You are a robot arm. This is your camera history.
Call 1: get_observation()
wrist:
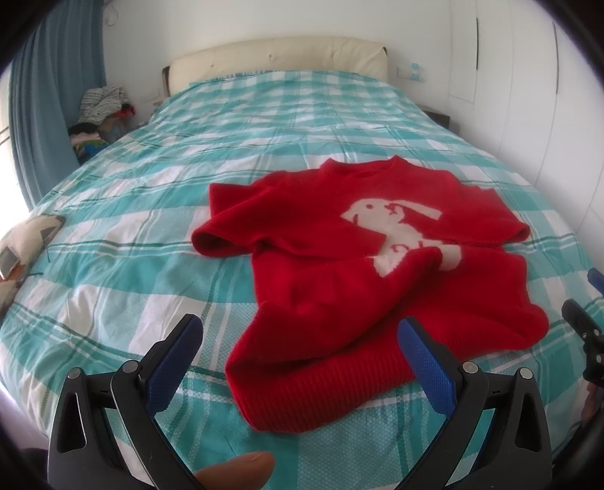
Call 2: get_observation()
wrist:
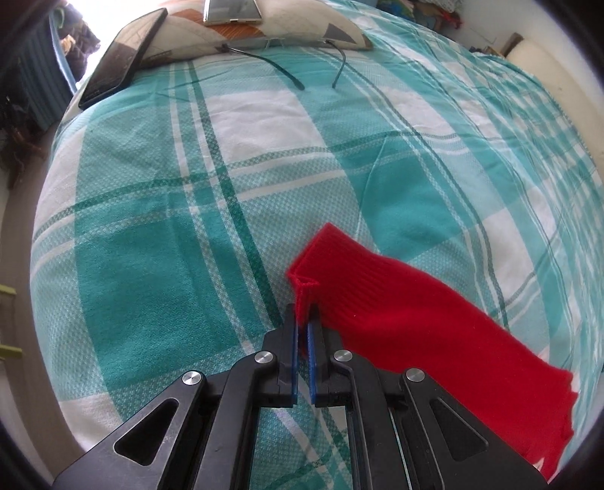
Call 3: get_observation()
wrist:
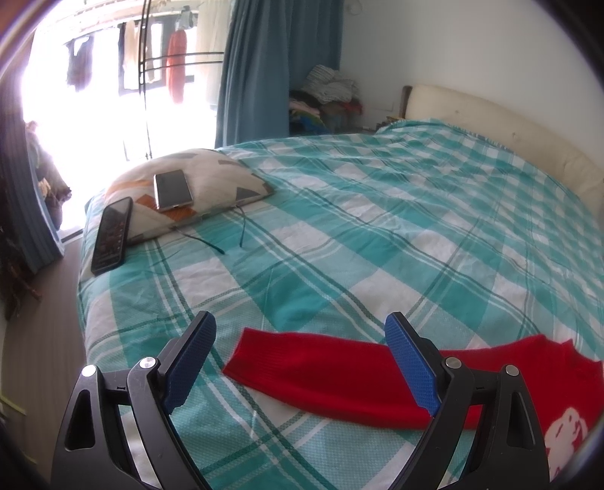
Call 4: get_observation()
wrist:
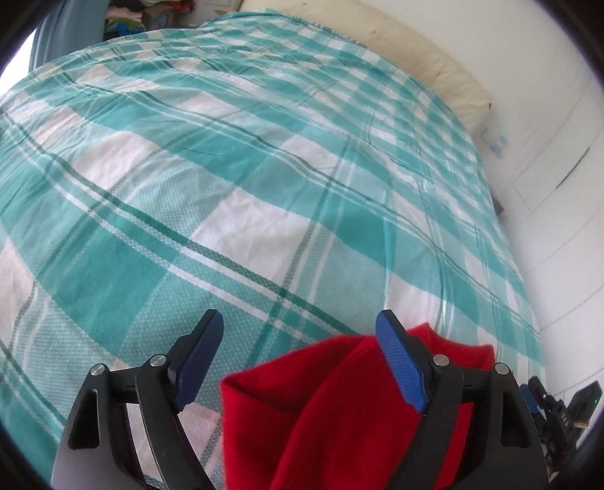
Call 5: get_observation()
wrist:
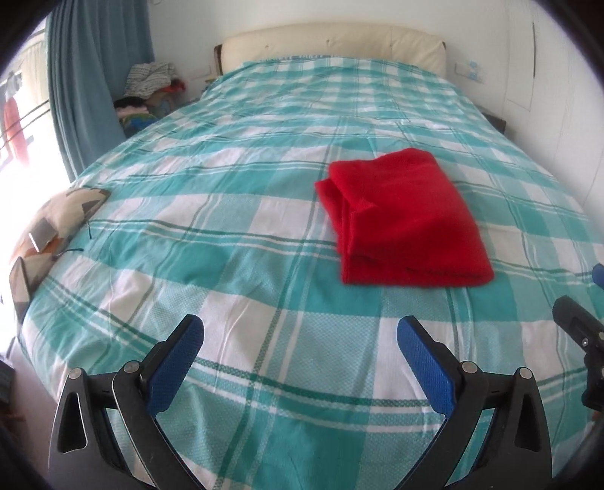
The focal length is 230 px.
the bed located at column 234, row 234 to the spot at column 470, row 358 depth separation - 145 mm.
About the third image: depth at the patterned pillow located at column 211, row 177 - 481 mm.
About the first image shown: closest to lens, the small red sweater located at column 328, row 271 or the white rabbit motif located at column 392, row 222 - The small red sweater.
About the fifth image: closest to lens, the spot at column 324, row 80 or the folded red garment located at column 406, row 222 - The folded red garment located at column 406, row 222.
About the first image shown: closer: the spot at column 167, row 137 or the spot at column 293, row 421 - The spot at column 293, row 421.
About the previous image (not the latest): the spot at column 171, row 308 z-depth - 128 mm.
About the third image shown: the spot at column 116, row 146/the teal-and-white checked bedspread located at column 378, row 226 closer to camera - The teal-and-white checked bedspread located at column 378, row 226.
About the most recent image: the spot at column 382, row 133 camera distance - 486 mm.
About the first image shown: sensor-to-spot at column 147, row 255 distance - 274 mm.
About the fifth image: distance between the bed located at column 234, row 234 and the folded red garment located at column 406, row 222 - 212 mm.
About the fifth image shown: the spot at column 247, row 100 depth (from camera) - 969 mm.
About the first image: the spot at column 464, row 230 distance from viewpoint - 277 mm.
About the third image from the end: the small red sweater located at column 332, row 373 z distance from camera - 202 mm.
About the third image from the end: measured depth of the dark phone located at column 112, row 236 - 309 mm.
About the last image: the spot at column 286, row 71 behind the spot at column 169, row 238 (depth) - 829 mm.
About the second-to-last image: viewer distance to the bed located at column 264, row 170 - 233 mm.
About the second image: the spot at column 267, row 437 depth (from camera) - 80 mm.
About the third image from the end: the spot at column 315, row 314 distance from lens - 267 mm.
